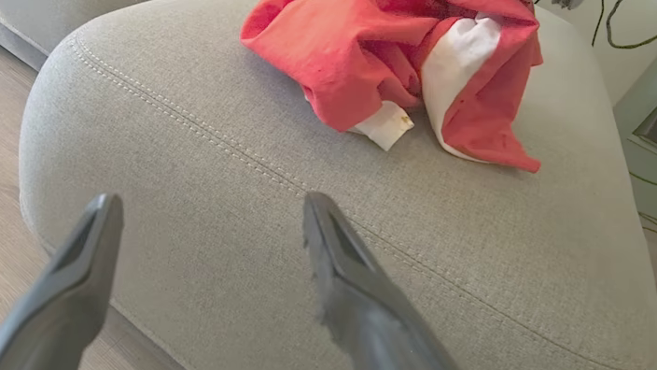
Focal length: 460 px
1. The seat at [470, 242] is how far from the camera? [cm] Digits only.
31.9
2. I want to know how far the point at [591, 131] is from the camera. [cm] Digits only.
51.7
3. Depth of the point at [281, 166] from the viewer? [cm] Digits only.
31.7
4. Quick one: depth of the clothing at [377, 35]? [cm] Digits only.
29.4
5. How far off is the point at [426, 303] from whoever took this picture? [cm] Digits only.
30.3
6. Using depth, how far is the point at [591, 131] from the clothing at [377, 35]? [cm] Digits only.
32.1
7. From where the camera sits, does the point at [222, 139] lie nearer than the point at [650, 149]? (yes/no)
yes
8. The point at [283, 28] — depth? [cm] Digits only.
31.8
